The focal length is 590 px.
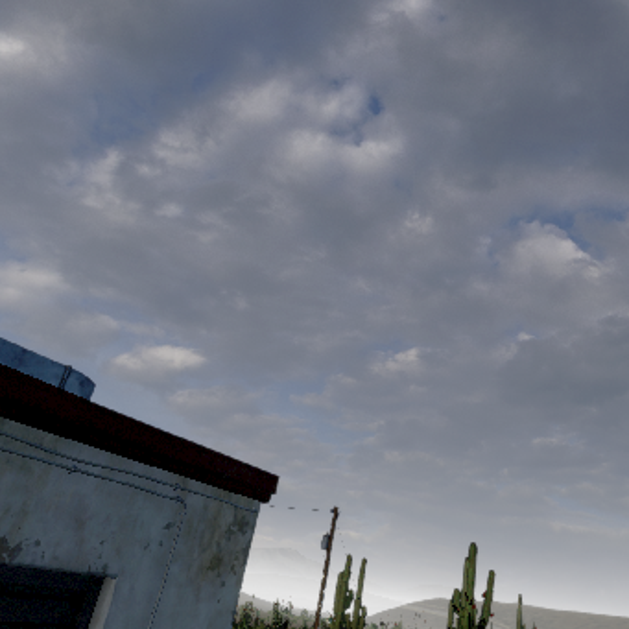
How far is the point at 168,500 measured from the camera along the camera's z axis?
5097 mm

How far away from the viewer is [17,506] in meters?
4.15

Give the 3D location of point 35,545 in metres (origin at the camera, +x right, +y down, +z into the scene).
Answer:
(-1.71, 1.46, 4.23)

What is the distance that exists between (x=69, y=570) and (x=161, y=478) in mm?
883

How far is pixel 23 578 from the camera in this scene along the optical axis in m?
4.27

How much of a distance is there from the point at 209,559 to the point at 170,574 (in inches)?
16.3

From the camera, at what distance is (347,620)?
40.4 metres

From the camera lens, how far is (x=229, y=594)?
5.57 m

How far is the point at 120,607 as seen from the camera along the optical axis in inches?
185

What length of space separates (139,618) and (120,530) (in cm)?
69

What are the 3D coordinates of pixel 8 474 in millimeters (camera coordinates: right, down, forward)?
(-1833, 986, 4115)

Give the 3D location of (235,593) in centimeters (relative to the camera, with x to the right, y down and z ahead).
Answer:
(-62, 248, 563)

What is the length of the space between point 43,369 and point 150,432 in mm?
1424

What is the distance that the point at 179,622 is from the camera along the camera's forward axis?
511 cm

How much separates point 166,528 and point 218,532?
1.95 ft

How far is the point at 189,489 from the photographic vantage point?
5.25 meters

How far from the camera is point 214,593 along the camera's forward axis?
5.43 meters
